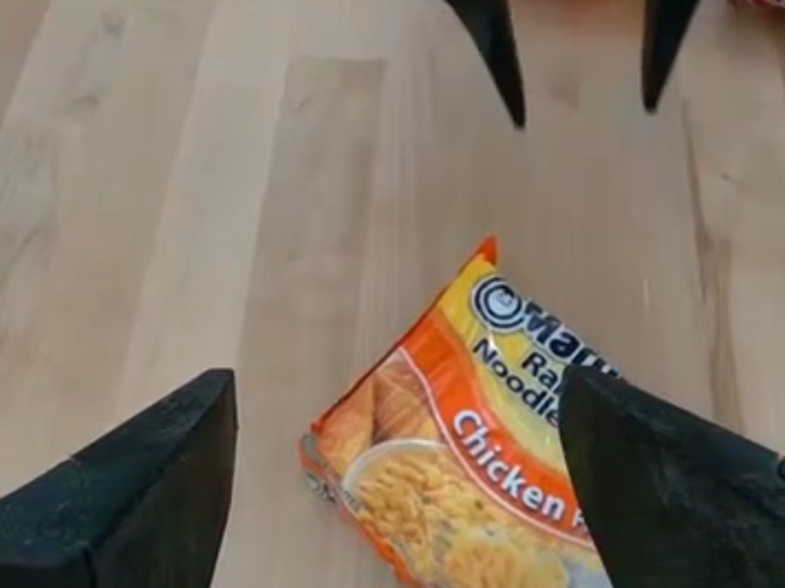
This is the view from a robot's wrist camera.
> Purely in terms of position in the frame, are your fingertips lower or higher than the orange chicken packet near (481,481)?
Higher
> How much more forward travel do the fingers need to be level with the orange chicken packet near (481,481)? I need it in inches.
3.9 inches
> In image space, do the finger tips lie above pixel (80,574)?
Yes
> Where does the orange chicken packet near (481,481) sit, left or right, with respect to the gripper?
Right
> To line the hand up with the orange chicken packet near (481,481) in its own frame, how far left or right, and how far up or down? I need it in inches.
Right 1.4 inches, down 3.4 inches
